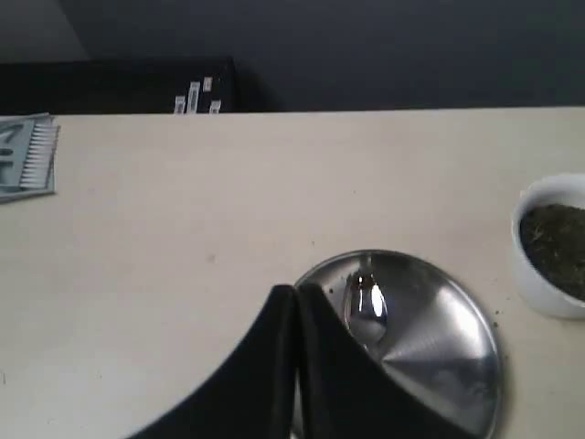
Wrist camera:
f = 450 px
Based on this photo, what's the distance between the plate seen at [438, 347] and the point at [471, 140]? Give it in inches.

9.9 in.

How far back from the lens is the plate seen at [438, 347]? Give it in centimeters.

40.3 cm.

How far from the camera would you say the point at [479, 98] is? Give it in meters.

0.937 m.

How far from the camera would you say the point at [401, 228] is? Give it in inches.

18.6 in.

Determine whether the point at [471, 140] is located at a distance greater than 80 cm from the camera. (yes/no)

No.

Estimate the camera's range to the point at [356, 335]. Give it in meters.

0.407 m.

